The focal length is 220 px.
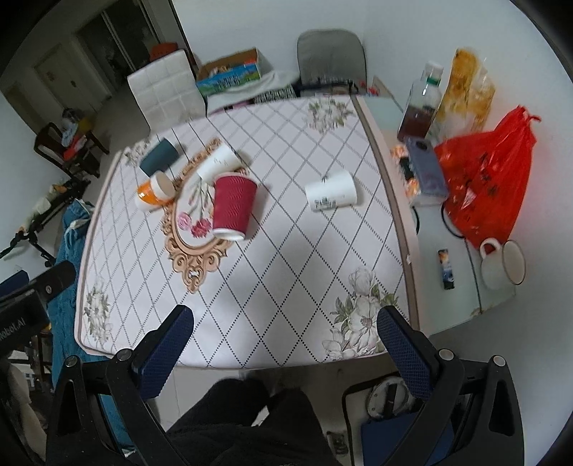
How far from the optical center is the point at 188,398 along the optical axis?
947 mm

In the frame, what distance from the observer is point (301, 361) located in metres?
0.345

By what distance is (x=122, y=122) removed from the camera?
2106 mm

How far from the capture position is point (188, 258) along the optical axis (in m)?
0.438

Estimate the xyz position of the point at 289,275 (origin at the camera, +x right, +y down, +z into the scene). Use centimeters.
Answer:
(0.9, 5.8, 40.3)

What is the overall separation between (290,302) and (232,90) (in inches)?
44.91

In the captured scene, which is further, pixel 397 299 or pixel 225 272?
pixel 225 272

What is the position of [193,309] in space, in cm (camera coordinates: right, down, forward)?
(-18.0, 13.0, 39.8)

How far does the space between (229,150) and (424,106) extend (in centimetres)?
47.6

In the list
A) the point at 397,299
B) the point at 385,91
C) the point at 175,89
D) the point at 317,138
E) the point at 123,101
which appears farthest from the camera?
the point at 123,101

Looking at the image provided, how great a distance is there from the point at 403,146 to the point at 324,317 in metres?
0.411

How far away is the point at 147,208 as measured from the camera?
468 mm

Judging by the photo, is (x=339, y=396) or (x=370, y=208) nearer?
(x=370, y=208)

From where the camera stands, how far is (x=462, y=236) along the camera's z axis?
389 millimetres

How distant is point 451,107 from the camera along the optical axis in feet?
1.204

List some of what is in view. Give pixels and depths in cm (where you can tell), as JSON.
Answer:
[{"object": "enamel mug", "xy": [503, 264]}, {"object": "bottle", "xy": [421, 104], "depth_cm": 37.0}, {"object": "red bag", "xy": [491, 176]}]

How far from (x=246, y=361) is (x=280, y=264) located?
192 millimetres

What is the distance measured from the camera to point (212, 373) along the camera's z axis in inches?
39.34
